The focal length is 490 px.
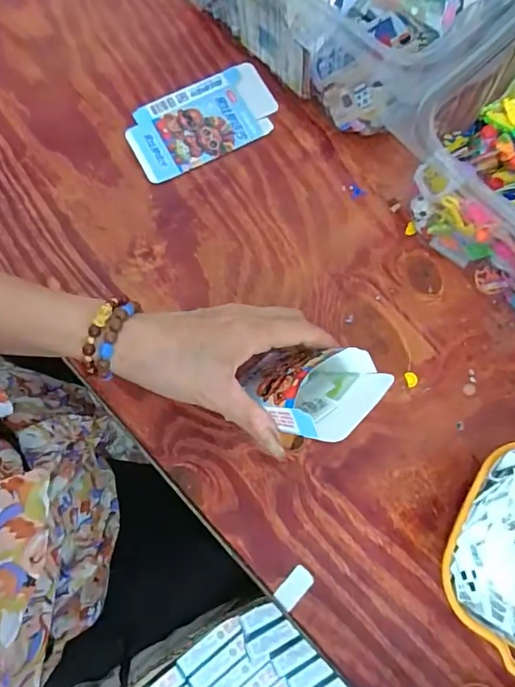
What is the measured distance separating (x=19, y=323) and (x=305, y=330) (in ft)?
0.61

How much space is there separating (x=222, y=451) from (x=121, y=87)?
37.9cm

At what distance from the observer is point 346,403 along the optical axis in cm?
31.0

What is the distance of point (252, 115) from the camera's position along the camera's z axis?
48.0cm

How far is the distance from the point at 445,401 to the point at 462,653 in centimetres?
19.1

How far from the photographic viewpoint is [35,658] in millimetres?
262

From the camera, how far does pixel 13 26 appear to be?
0.51 m

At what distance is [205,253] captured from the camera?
17.59 inches

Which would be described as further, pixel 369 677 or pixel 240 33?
pixel 240 33

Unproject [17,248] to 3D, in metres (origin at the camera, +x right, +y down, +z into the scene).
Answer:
(-0.219, -0.086, 0.443)

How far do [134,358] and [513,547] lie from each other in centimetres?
29.3

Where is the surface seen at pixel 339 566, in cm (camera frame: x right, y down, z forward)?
(6.4, 17.5, 38.2)

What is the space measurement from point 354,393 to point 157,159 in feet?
1.00

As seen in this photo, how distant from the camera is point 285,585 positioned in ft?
1.24

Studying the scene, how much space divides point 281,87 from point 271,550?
43.7 cm

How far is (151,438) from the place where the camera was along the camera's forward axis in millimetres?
405

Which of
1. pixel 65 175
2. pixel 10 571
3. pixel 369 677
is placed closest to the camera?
pixel 10 571

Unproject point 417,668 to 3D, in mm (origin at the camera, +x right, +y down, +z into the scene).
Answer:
(121, 245, 367)

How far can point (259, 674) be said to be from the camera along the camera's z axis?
1.858ft

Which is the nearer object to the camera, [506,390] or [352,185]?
[506,390]

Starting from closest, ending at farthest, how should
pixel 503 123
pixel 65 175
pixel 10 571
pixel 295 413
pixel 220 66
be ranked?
pixel 10 571 → pixel 295 413 → pixel 503 123 → pixel 65 175 → pixel 220 66

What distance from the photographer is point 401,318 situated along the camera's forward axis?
0.43 metres

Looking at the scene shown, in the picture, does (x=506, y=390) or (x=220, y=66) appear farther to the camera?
(x=220, y=66)
